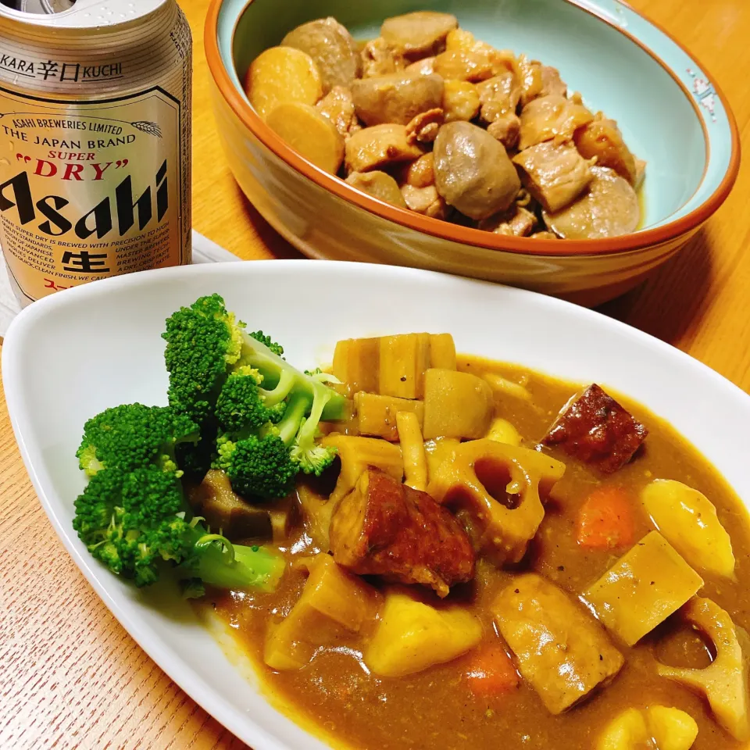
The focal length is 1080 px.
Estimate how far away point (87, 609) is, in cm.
27.6
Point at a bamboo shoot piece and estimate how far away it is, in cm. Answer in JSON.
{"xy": [319, 615], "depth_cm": 26.2}
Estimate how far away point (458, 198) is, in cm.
35.5
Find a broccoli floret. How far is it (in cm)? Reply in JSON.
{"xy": [162, 534], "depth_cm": 25.2}
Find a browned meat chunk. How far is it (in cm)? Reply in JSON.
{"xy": [400, 536], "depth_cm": 26.4}
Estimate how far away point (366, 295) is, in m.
0.333
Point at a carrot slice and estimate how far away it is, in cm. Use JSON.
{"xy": [606, 519], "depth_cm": 30.1}
